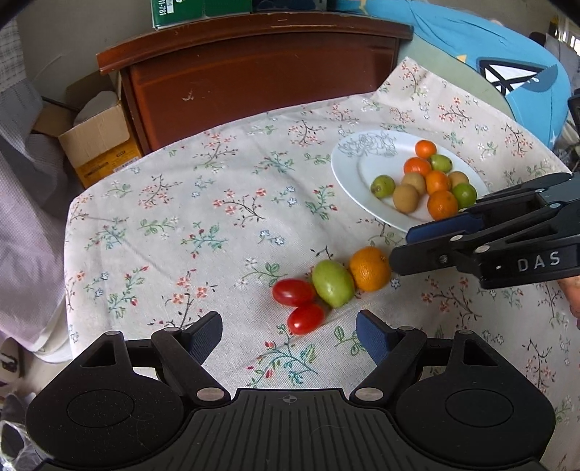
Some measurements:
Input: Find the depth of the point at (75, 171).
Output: roughly 35.6 centimeters
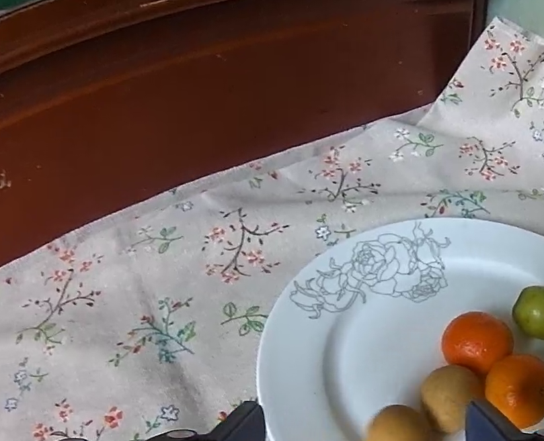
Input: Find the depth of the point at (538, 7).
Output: roughly 32.9 centimeters
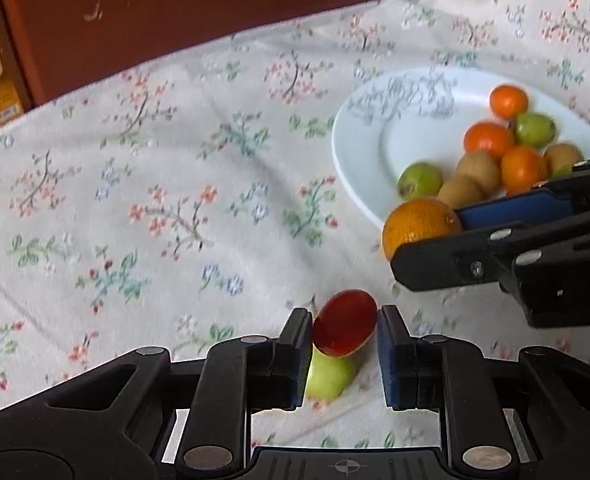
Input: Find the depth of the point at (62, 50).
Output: roughly 30.2 centimeters
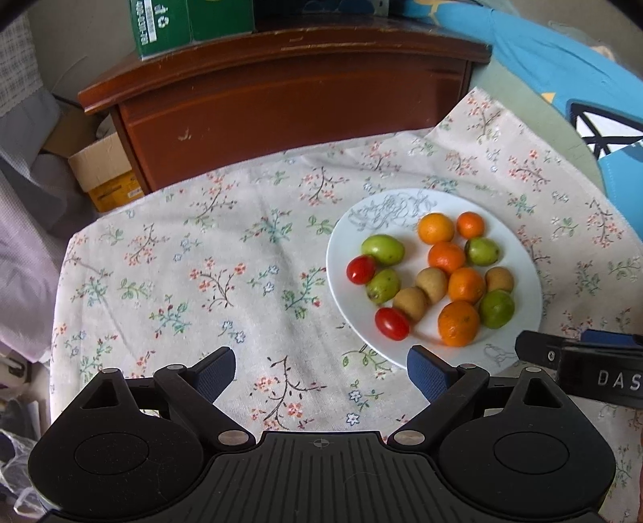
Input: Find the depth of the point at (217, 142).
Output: roughly 30.0 centimeters
